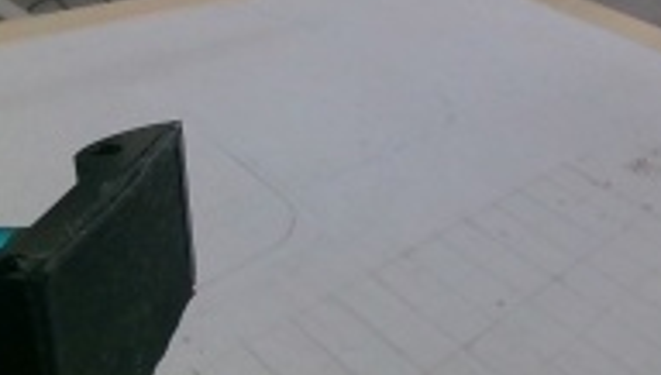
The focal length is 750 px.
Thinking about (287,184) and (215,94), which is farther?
(215,94)

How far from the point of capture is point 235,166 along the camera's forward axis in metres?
0.347

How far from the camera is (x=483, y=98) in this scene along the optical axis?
0.425 meters

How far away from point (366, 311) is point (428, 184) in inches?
3.56

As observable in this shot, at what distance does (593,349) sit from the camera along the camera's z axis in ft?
0.880

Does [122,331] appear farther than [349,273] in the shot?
No

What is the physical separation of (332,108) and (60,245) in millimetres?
333

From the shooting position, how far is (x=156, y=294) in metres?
0.091

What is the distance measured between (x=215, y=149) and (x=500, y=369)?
16.9 cm

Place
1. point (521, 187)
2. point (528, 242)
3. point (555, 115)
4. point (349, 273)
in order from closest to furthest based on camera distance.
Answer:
point (349, 273), point (528, 242), point (521, 187), point (555, 115)

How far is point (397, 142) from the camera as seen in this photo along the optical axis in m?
0.376

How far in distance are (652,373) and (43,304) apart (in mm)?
245

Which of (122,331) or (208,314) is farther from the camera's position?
(208,314)

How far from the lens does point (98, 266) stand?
0.076m

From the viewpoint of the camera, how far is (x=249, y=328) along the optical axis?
0.872ft

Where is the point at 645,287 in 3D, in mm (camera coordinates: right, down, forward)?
(129, 41, 299)

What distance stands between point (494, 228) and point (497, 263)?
2.3 centimetres

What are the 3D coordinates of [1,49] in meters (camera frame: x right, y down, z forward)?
(-0.180, -0.077, 0.423)

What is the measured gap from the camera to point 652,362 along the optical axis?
0.869 ft

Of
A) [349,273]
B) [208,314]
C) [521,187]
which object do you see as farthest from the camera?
[521,187]

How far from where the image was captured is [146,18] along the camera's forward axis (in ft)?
1.545

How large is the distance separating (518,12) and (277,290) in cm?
35.8

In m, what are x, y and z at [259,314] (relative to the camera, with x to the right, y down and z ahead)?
(-0.024, 0.044, 0.271)
